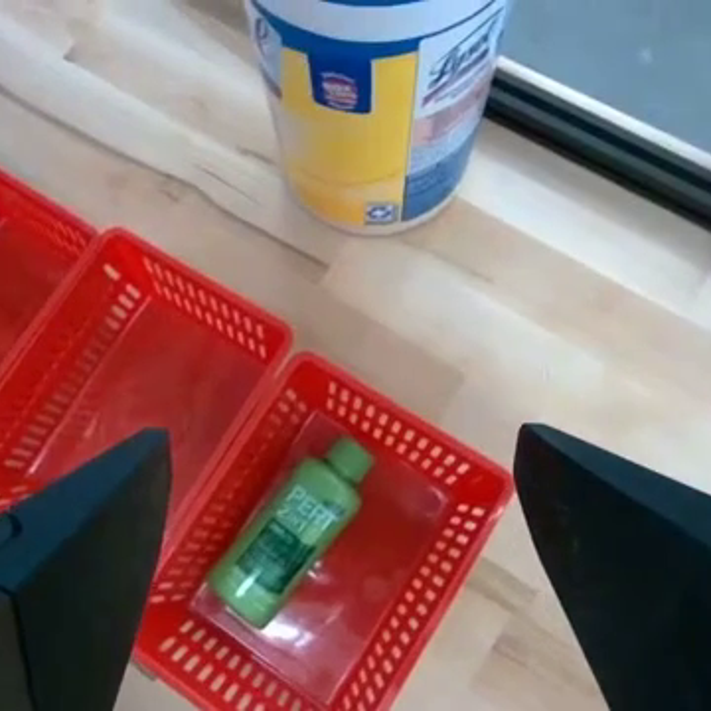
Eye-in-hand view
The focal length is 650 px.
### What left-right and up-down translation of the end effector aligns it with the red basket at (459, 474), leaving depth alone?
right 6.6 centimeters and down 10.4 centimeters

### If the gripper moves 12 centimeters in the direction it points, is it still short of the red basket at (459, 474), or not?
yes

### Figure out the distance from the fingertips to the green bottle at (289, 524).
approximately 20.7 centimeters

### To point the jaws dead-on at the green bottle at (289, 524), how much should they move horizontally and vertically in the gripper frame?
left 1.4 centimeters and down 12.7 centimeters

